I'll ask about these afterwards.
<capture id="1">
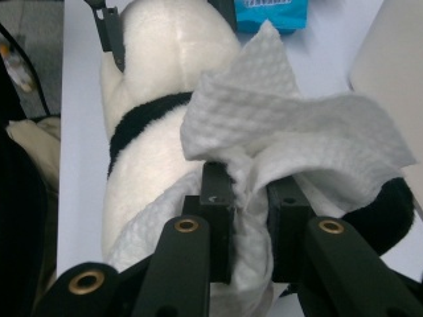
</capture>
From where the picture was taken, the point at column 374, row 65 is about 26.6 cm away.
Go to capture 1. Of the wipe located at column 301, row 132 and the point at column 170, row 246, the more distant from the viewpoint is the wipe located at column 301, row 132.
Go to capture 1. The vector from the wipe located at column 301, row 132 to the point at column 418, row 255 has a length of 21.5 cm.
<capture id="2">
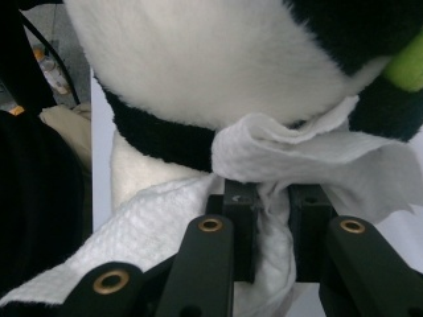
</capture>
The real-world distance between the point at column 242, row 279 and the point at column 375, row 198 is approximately 6.0 cm.
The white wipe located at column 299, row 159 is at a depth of 8.5 cm.
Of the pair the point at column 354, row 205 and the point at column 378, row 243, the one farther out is the point at column 354, row 205.
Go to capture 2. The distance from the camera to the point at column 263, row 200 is 9.1 cm.
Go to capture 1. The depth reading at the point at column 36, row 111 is 114.5 cm.
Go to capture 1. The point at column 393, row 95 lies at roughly 25.1 cm from the camera.
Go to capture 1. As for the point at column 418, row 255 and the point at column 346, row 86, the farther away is the point at column 346, row 86.
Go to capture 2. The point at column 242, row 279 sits 7.9 cm from the camera.
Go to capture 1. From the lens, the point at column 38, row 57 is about 129.8 cm away.
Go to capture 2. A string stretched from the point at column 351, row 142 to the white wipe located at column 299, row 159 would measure 1.8 cm.
